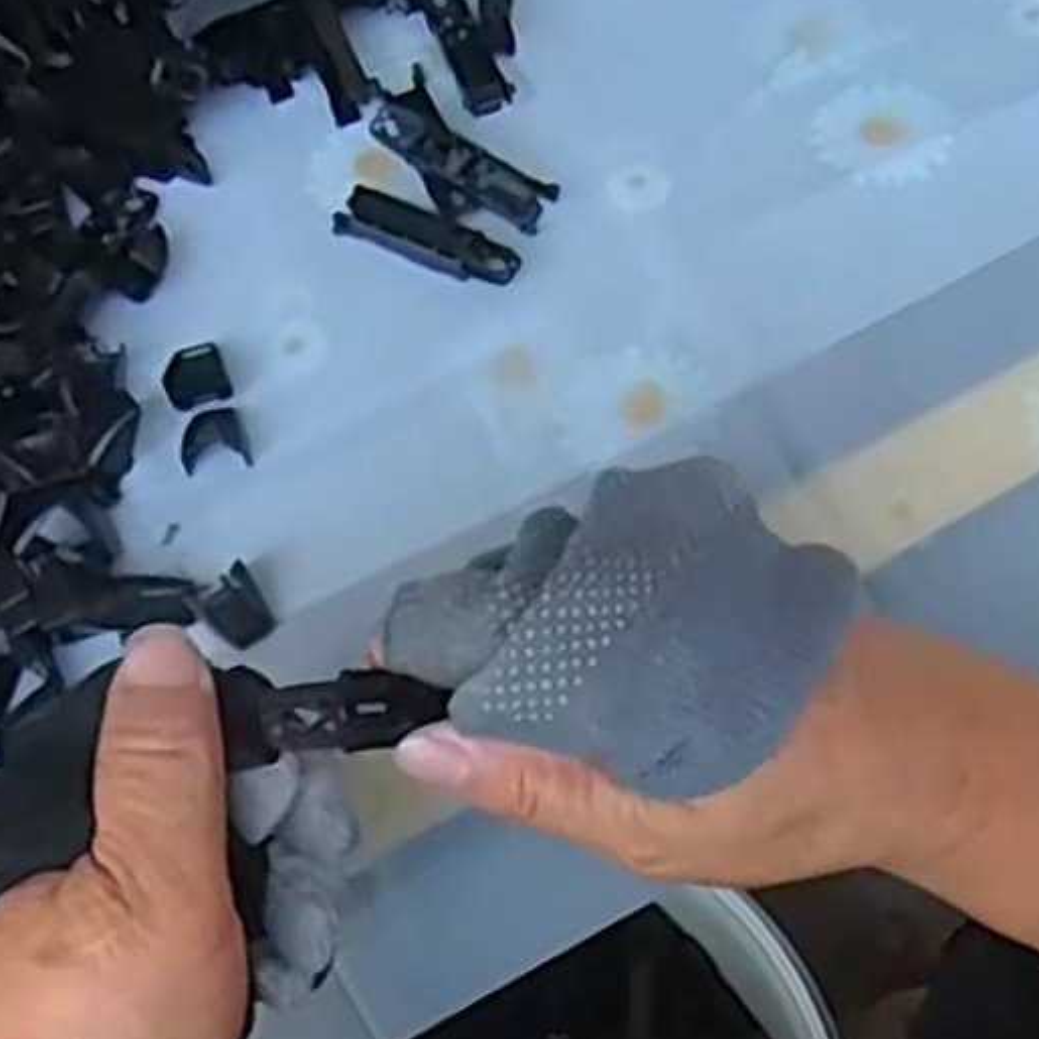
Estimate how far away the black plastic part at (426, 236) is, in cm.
45.6
